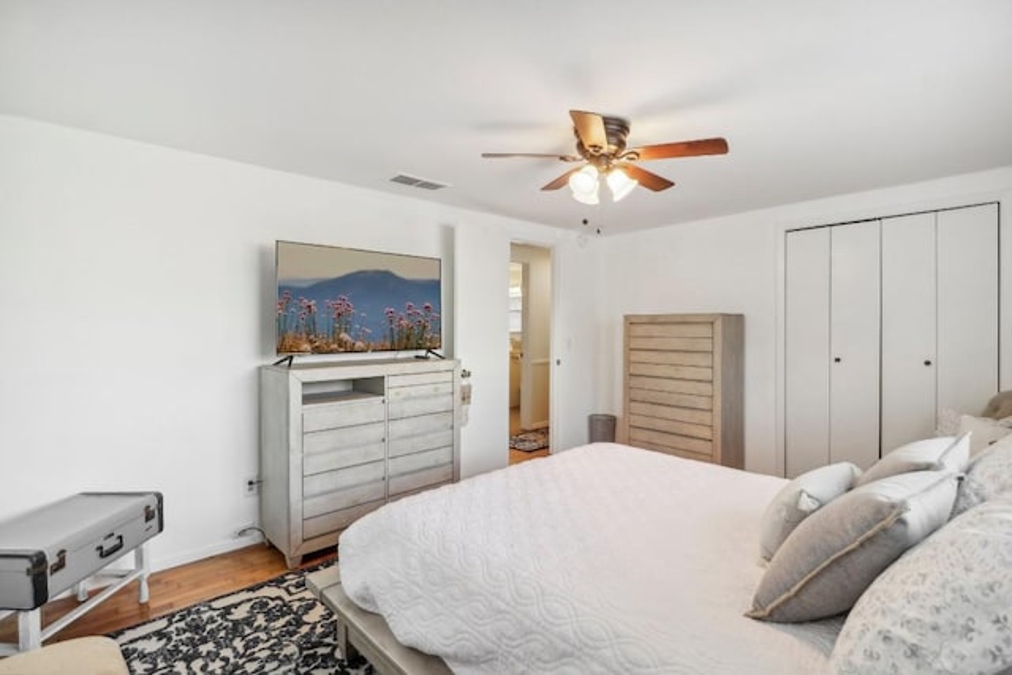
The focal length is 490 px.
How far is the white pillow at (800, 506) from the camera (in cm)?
148.4
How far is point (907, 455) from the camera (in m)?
1.486
